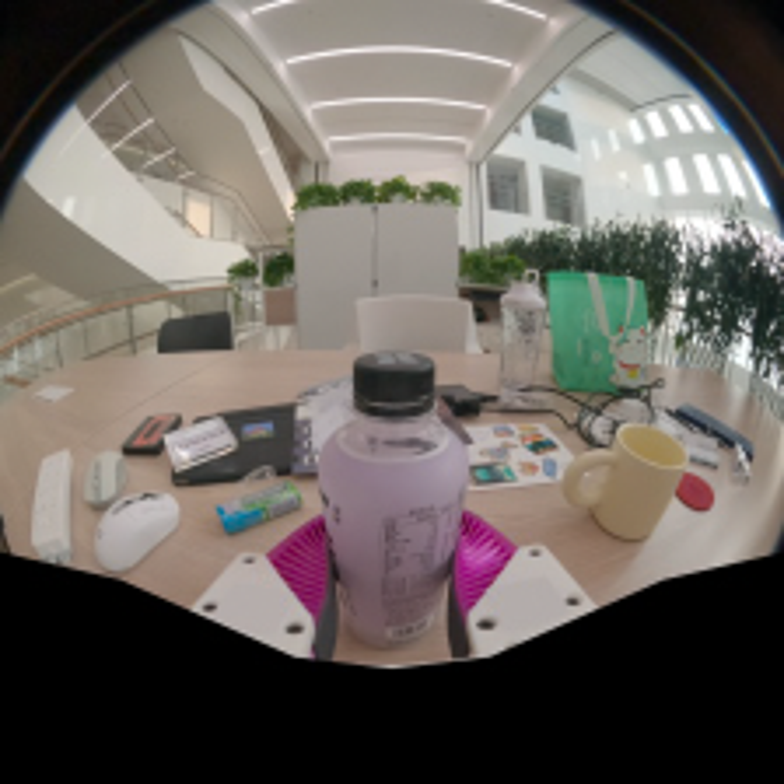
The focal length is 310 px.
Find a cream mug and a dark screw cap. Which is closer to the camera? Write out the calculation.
Cream mug: pixel (635, 477), depth ≈ 18.7 cm
Dark screw cap: pixel (393, 376), depth ≈ 8.5 cm
Depths: 8.5 < 18.7
Answer: dark screw cap
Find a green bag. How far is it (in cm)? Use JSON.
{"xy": [596, 327], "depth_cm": 52.1}
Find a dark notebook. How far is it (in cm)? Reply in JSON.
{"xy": [239, 442], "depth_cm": 35.8}
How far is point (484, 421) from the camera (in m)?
0.456
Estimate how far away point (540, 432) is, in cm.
41.5
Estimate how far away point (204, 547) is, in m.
0.199
